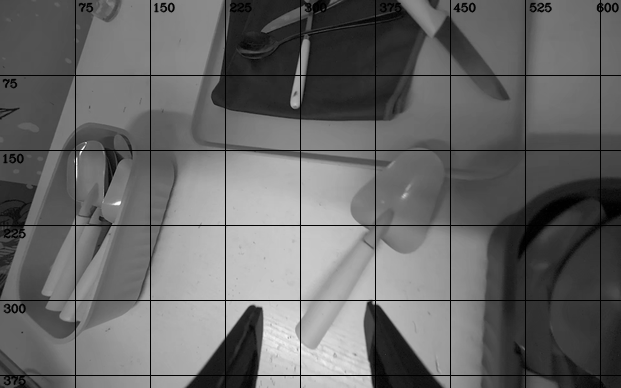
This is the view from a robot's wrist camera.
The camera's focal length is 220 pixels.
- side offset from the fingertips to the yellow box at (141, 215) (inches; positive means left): 9
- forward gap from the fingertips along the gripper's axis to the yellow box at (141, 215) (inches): 7
